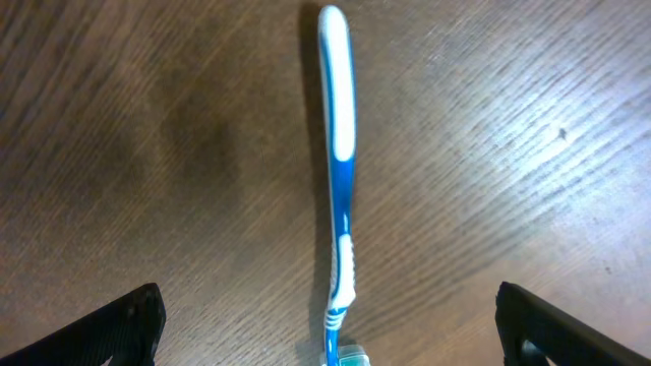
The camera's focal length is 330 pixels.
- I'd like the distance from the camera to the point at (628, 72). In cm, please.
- Depth: 12.0 centimetres.
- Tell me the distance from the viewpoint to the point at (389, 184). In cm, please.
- Depth: 13.4 centimetres.
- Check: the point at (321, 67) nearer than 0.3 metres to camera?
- Yes
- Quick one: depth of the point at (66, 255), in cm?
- 14.2 centimetres from the camera.
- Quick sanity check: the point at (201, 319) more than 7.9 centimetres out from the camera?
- Yes
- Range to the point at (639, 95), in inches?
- The point at (639, 95) sits about 4.8 inches away.
